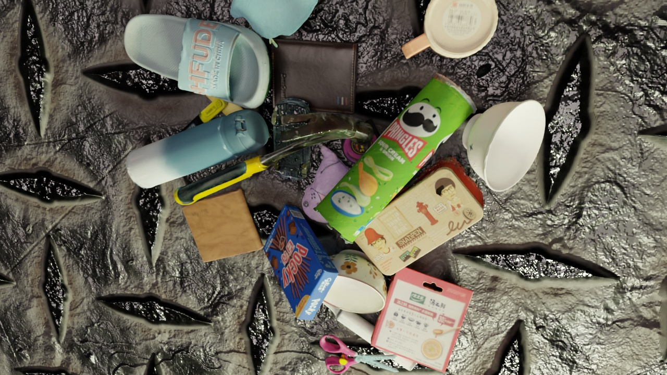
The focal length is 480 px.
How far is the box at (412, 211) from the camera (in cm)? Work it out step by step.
Opposite edges: (372, 262), (473, 180)
Actual span ~ 18.0 cm
Span in pixels = sqrt((473 - 372)**2 + (262 - 180)**2) = 130 px
Depth = focal length * actual span / span in pixels = 480 * 18.0 / 130 = 66.5 cm
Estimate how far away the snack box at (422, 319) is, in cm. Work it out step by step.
Opposite edges: (435, 277), (406, 358)
Actual span ~ 12.6 cm
Span in pixels = sqrt((435 - 406)**2 + (358 - 277)**2) = 86 px
Depth = focal length * actual span / span in pixels = 480 * 12.6 / 86 = 70.3 cm
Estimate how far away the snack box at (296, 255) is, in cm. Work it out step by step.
Opposite edges: (287, 205), (311, 320)
Actual span ~ 16.7 cm
Span in pixels = sqrt((311 - 287)**2 + (320 - 205)**2) = 117 px
Depth = focal length * actual span / span in pixels = 480 * 16.7 / 117 = 68.5 cm
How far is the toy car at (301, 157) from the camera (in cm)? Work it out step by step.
Opposite edges: (291, 97), (291, 179)
Actual span ~ 11.7 cm
Span in pixels = 179 - 97 = 82 px
Depth = focal length * actual span / span in pixels = 480 * 11.7 / 82 = 68.5 cm
